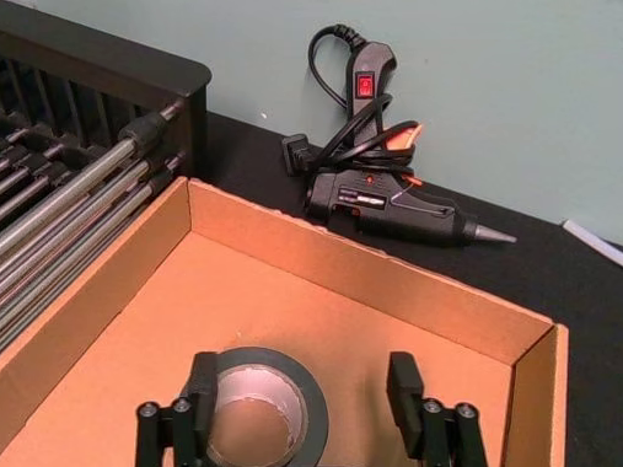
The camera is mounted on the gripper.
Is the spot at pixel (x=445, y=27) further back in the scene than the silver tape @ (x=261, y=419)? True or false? True
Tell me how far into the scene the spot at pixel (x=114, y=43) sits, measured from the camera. 25.8 centimeters
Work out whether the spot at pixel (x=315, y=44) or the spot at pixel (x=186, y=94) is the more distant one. The spot at pixel (x=315, y=44)
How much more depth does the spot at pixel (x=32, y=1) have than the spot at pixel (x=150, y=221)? 14.4 centimeters
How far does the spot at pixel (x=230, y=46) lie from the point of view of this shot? 33.3 centimeters
